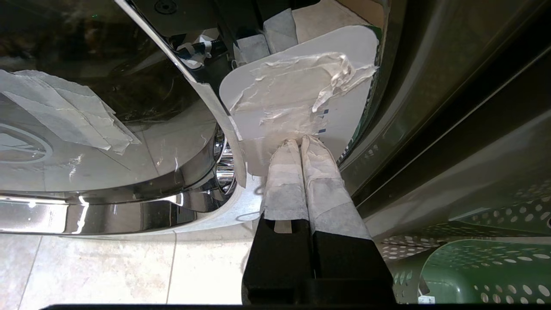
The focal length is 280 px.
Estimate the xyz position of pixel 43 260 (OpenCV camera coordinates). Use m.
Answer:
(-0.571, 0.255, 0.666)

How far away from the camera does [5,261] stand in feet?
2.189

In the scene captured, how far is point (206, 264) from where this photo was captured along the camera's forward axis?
2.135 ft

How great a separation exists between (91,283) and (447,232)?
74.8 cm

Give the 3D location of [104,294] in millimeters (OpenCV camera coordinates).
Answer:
(-401, 321, 632)

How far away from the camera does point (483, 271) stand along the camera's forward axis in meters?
0.532

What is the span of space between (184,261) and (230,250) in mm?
113

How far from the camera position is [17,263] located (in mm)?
665

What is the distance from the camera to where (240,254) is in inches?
25.87

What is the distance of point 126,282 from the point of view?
64.1cm

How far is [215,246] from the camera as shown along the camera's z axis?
665 millimetres

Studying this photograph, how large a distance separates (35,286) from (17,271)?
2.56 inches

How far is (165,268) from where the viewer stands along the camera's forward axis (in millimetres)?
651

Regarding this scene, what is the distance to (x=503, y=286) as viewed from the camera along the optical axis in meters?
0.507

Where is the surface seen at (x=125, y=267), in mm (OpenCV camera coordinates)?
(-361, 267, 653)
